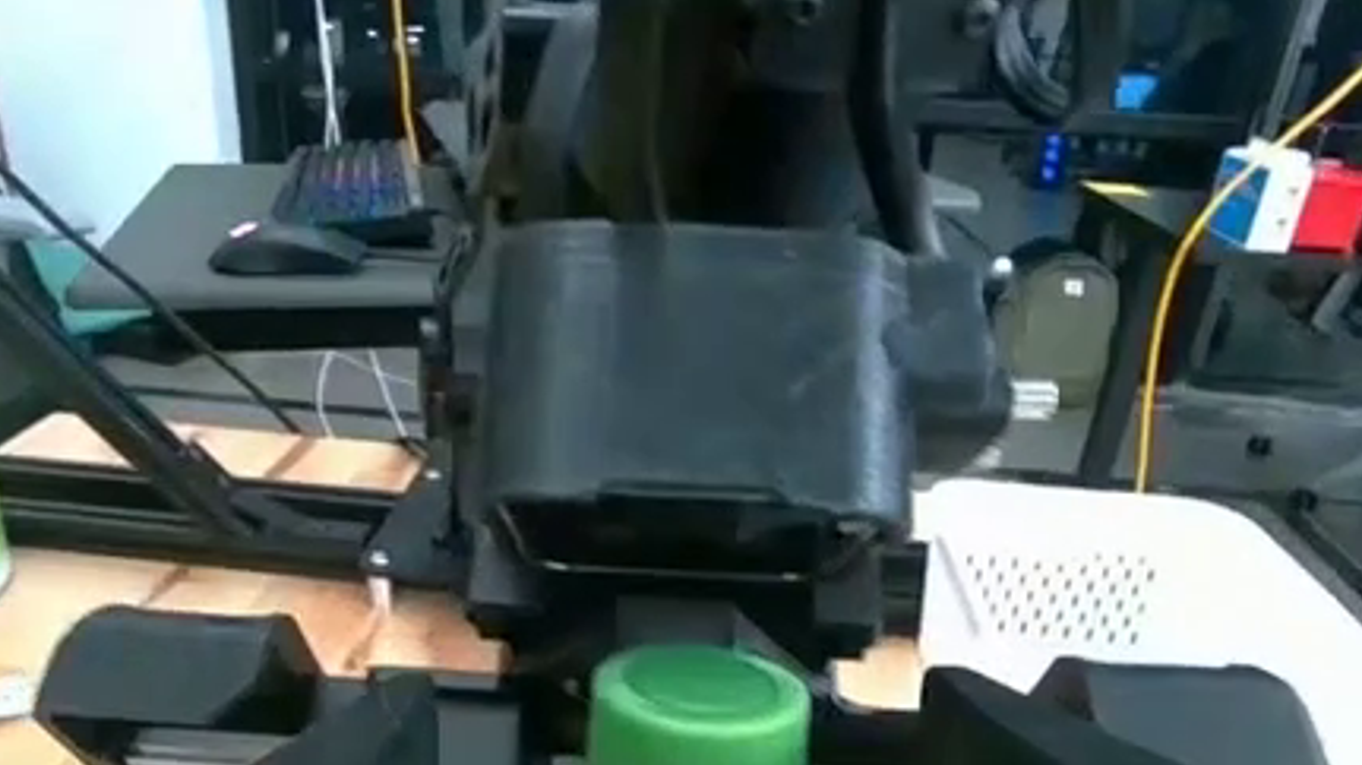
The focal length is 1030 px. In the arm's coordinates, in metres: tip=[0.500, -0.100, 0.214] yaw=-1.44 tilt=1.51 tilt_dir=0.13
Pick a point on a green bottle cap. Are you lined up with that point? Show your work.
Green bottle cap: at (699, 709)
Spot straight below the gripper: (697, 706)
Gap right in the picture ≈ -0.001 m
Gap up in the picture ≈ -0.006 m
Picture right, in the arm's axes = (cos(yaw), sin(yaw)) = (cos(-1.44), sin(-1.44)) = (0.130, -0.991)
Picture up, in the arm's axes = (-sin(yaw), cos(yaw)) = (0.991, 0.130)
Move = gap right × picture right + gap up × picture up = -0.001 × (0.130, -0.991) + (-0.006) × (0.991, 0.130) = (-0.006, 0.000) m
Target = tip + move = (0.500, -0.100) + (-0.006, 0.000) = (0.494, -0.100) m
Length of the move = √((-0.006)² + 0.000²) = 0.006 m
Lined up (within 0.02 m)? 0.006 < 0.02, so yes
